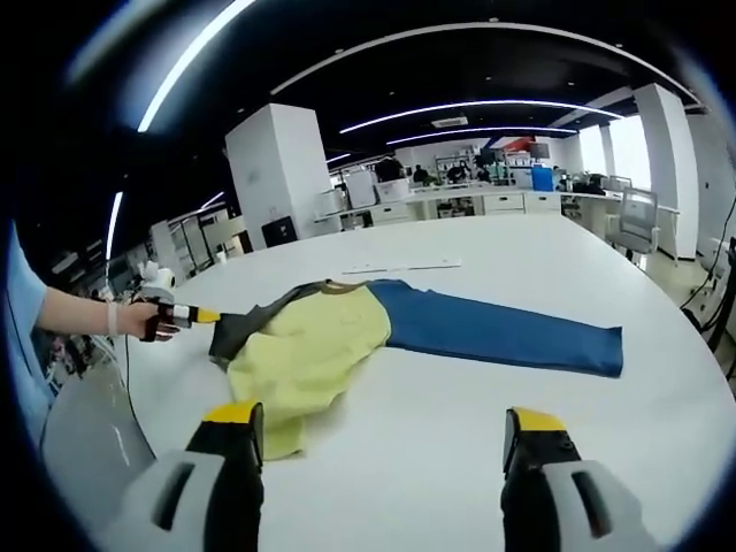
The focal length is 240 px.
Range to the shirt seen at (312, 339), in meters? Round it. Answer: 0.34
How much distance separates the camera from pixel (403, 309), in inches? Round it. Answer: 15
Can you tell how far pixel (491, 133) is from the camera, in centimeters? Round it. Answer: 451
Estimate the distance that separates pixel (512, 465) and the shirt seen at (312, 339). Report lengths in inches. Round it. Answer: 12
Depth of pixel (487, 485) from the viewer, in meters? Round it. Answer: 0.12
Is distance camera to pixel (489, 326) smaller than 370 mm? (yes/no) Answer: Yes
